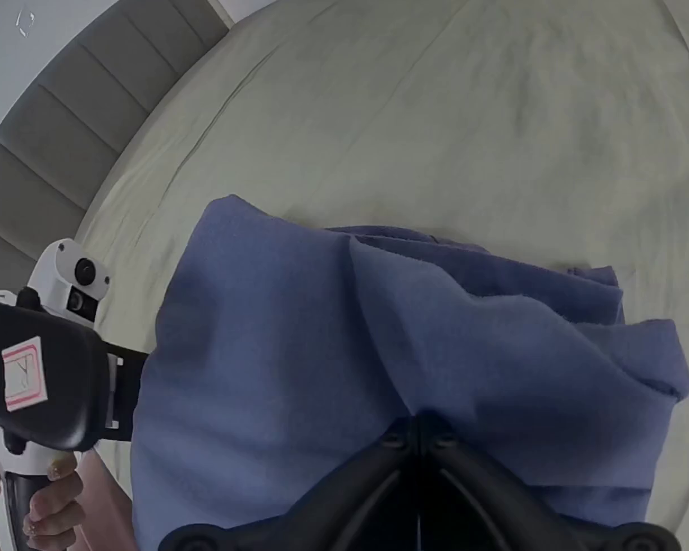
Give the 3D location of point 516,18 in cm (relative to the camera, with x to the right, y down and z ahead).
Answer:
(13.7, -23.6, 19.6)

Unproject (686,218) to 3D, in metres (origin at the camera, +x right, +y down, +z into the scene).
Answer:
(0.150, -0.029, 0.083)

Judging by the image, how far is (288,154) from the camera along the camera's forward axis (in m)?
0.229

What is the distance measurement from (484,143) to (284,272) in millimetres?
123

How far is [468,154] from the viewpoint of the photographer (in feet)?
0.502

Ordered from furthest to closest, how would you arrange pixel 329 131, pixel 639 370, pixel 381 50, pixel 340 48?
1. pixel 340 48
2. pixel 381 50
3. pixel 329 131
4. pixel 639 370

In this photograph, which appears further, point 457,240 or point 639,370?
point 457,240

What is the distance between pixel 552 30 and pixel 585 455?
0.973ft

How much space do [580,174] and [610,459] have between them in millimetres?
126

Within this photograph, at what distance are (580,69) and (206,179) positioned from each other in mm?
318

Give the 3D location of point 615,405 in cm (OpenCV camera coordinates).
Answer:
(8.1, 4.1, 6.7)

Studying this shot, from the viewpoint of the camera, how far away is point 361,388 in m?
0.115

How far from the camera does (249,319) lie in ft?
0.457

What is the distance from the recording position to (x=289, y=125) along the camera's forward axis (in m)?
0.250

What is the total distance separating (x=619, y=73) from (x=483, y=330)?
0.208m

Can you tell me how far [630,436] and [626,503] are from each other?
2.9 cm

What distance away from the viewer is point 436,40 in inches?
8.75

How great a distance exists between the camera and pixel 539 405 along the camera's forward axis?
0.261 feet

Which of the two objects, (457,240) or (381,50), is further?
(381,50)

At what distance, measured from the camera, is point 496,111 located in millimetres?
157

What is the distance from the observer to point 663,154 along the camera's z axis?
98 mm

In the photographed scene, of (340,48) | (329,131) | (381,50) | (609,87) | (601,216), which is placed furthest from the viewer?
(340,48)

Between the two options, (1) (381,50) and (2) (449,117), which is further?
(1) (381,50)
